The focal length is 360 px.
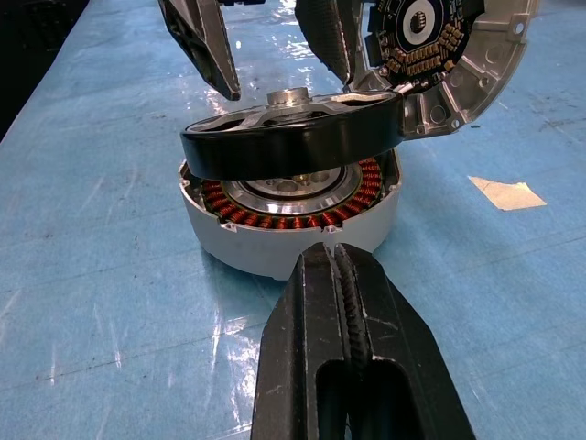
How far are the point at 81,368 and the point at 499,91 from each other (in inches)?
7.01

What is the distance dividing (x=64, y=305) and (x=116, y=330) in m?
0.030

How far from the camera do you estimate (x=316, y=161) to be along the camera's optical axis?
100 millimetres

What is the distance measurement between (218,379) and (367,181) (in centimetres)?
9.5

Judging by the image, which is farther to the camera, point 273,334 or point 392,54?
point 392,54

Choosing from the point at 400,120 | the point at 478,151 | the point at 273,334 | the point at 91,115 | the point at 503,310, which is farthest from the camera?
the point at 91,115

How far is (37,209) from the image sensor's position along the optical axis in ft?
0.651

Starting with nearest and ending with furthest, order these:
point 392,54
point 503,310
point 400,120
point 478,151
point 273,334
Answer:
point 273,334 < point 400,120 < point 503,310 < point 392,54 < point 478,151

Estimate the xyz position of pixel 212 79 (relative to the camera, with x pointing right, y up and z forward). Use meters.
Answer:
(-0.029, 0.054, 0.137)

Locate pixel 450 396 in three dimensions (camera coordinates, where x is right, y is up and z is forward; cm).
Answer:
(2.5, -2.7, 5.6)

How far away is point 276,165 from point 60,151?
0.207m

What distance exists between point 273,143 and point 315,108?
0.032m

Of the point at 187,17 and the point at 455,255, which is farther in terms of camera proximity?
the point at 455,255

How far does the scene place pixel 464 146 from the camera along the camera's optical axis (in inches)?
8.66

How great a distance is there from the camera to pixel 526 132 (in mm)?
228

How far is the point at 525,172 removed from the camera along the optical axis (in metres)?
0.199

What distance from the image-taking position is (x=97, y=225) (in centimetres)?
18.6

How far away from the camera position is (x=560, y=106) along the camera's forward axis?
0.251m

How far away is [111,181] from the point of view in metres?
0.213

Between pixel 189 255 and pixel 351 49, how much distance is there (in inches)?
4.47

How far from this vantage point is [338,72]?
0.153m

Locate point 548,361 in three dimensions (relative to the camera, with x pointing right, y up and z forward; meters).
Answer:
(0.090, -0.048, 0.125)

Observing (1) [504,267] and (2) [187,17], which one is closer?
(2) [187,17]
